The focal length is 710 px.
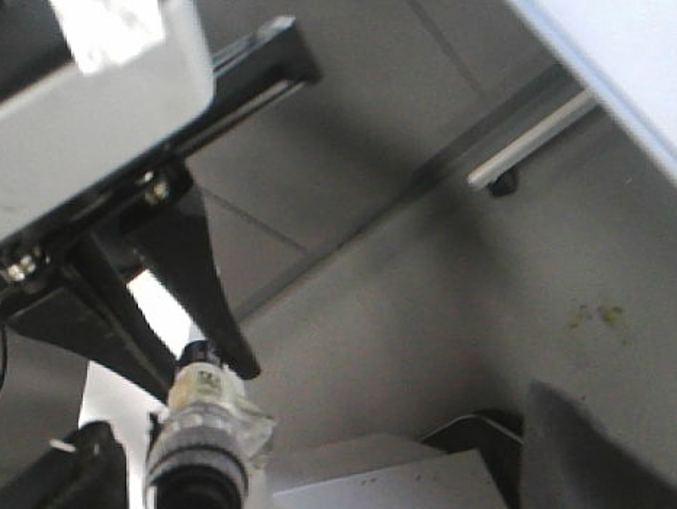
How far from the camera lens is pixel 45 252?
0.617 ft

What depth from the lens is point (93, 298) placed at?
20.0cm

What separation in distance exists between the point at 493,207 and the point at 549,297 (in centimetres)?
18.7

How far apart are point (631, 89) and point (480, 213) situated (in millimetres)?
765

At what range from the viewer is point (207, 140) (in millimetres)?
210

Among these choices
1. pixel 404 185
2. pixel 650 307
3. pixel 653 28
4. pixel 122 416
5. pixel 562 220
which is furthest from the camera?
pixel 404 185

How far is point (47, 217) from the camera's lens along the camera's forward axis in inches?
7.00

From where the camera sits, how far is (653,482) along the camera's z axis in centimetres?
8.7

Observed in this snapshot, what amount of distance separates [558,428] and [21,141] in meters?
0.098

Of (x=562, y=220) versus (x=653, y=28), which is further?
(x=562, y=220)

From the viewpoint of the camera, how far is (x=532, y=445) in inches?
4.38

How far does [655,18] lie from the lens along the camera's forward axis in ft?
1.315

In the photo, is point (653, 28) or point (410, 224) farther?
point (410, 224)

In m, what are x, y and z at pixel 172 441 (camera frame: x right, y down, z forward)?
(-0.035, 0.039, 0.148)

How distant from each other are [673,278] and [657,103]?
0.660 m

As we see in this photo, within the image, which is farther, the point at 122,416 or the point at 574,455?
the point at 122,416

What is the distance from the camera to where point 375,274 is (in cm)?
127.1

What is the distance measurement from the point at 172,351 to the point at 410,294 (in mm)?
1014

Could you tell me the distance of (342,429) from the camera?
1204 millimetres

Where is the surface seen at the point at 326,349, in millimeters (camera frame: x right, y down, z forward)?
(-22, 170, 1272)

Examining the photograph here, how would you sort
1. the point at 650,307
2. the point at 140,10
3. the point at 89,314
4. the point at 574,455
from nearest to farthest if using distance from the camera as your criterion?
1. the point at 574,455
2. the point at 140,10
3. the point at 89,314
4. the point at 650,307

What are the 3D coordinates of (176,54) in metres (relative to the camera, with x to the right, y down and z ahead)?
(-0.028, -0.035, 0.124)

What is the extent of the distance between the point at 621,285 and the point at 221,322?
0.933m
